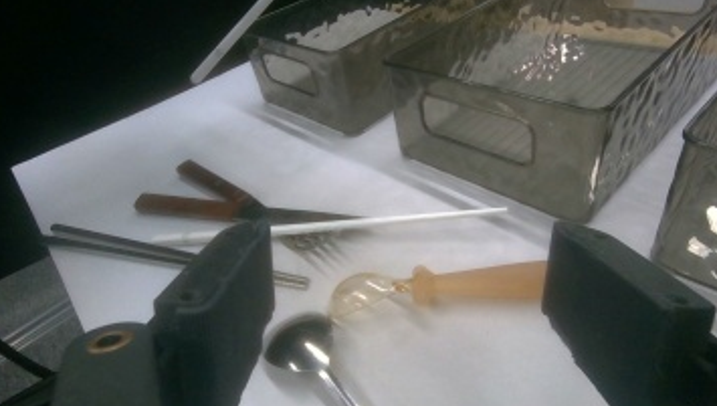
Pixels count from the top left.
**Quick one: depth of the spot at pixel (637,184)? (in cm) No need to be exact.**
It's 27 cm away.

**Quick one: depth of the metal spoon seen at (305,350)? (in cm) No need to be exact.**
It's 21 cm away.

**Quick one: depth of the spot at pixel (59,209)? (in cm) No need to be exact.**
It's 39 cm away.

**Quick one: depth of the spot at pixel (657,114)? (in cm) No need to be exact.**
It's 26 cm away.

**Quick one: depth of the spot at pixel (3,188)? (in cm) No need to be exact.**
It's 120 cm away.

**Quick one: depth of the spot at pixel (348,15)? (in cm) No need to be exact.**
It's 51 cm away.

